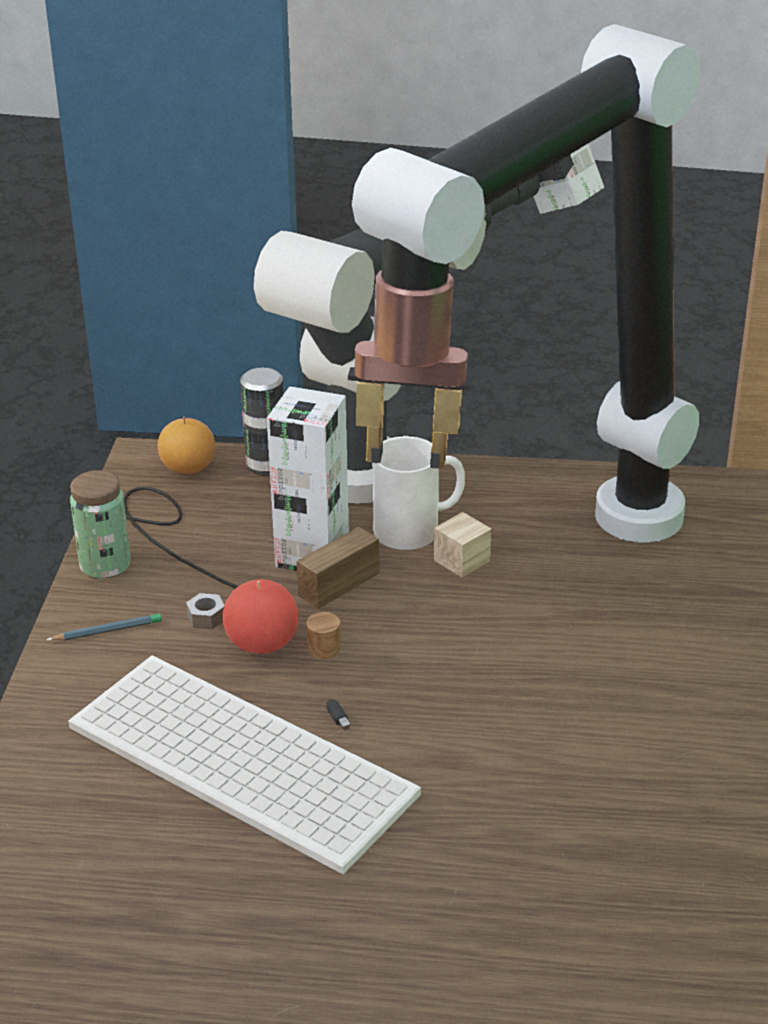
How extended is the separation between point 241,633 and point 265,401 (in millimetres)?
379

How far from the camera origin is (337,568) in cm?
191.7

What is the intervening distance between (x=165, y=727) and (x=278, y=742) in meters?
0.121

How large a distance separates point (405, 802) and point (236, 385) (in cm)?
231.5

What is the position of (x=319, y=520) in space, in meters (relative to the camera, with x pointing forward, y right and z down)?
(1.930, -0.074, 0.010)

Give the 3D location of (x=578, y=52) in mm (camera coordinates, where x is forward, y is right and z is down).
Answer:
(5094, 591, -1397)

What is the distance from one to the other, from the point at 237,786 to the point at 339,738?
0.437 feet

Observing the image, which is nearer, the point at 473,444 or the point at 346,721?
the point at 346,721

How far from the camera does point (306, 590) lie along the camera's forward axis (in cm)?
192.6

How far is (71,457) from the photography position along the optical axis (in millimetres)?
3883

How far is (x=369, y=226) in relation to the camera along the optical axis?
1.529 m

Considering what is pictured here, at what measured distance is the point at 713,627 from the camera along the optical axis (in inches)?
74.44

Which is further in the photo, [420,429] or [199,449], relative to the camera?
[420,429]

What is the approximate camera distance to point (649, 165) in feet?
5.662

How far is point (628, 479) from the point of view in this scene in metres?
2.005

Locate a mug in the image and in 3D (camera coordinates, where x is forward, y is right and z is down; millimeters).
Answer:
(409, 493), at (1972, 30, -22)

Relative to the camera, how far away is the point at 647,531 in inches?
79.19

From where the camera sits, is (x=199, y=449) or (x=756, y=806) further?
(x=199, y=449)

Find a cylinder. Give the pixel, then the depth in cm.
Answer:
[323, 635], 183.3 cm
